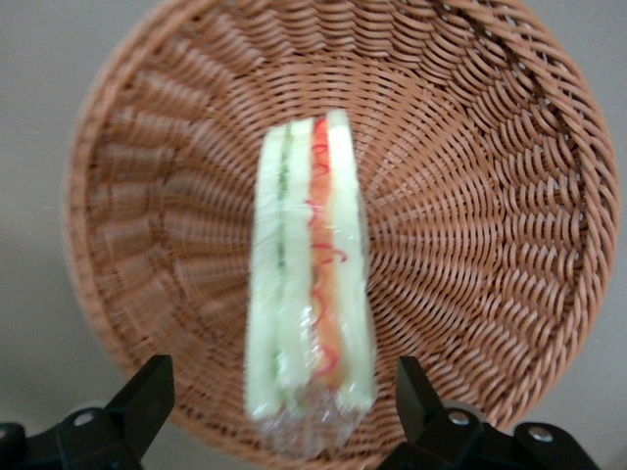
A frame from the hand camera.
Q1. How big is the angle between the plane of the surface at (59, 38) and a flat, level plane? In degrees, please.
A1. 0

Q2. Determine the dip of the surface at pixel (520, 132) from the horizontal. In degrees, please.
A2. 59

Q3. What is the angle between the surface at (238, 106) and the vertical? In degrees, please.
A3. 84

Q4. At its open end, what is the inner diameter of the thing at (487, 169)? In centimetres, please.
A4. 28.0

